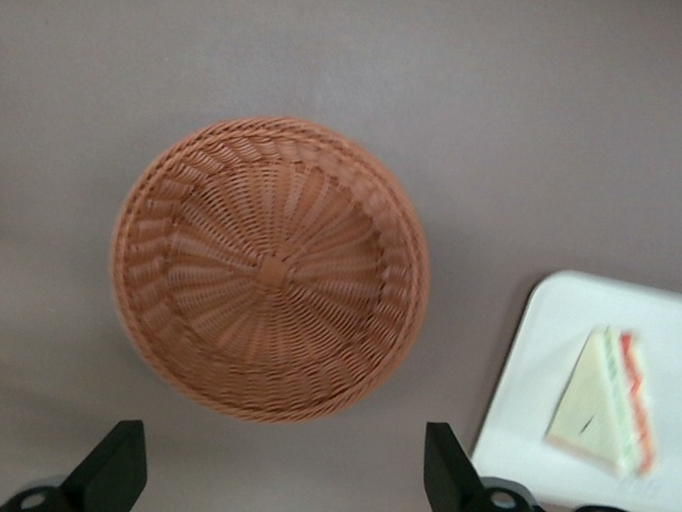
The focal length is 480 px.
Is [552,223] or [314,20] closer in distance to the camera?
[314,20]

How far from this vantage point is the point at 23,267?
482 mm

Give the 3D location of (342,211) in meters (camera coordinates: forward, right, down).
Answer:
(0.461, 0.001, -0.043)

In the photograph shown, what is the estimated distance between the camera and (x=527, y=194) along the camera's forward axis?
479 millimetres

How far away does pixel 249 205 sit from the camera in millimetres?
457

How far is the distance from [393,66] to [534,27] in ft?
0.43

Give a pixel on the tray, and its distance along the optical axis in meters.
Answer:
(529, 395), 0.528 meters

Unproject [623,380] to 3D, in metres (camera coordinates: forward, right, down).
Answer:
(0.527, 0.312, 0.138)

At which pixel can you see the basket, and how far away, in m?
(269, 270), 0.472 m

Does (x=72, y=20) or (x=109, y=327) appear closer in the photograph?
(x=72, y=20)

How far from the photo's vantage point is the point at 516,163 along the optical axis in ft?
1.55

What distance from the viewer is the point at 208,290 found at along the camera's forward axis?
481 mm

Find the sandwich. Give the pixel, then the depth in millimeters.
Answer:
(609, 399), 533 millimeters

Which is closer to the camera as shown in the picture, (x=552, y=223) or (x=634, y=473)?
(x=552, y=223)

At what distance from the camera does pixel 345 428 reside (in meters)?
0.53

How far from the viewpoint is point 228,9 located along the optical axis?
0.43 metres

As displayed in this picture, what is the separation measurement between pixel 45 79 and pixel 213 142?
185 mm

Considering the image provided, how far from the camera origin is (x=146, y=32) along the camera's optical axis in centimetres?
43.5

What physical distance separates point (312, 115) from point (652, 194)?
0.34 meters

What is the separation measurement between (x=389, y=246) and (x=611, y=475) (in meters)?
0.40
